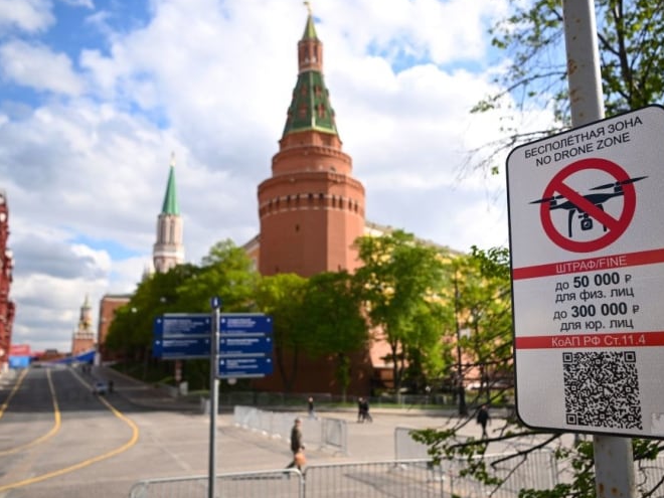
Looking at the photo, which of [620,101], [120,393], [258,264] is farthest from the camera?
[258,264]

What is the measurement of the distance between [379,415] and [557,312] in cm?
3399

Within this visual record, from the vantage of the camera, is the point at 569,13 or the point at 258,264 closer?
the point at 569,13

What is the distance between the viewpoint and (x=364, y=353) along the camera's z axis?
45.5m

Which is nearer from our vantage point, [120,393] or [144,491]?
[144,491]

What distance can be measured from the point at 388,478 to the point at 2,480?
989cm

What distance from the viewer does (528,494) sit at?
16.4 feet

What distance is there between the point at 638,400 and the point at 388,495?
10.7 m

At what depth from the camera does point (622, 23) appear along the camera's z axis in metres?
7.47

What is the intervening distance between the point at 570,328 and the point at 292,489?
11409 millimetres

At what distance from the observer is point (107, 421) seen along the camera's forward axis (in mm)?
29310

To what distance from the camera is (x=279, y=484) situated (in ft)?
41.2

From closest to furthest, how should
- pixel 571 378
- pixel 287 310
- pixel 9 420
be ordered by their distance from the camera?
pixel 571 378 → pixel 9 420 → pixel 287 310

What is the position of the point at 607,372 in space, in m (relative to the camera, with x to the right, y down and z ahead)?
(1.02, 0.46, 1.99)

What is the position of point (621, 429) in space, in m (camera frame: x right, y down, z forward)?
(1.03, 0.64, 1.92)

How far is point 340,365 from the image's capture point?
4089 cm

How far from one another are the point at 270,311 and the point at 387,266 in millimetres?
9493

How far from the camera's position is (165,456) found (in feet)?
57.7

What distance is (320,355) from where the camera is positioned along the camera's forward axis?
4274 centimetres

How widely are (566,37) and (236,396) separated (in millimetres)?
39428

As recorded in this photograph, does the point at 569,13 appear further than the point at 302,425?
No

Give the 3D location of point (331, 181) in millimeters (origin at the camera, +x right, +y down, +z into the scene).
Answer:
(-43, -6225, 49963)

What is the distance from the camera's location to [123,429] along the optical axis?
1006 inches
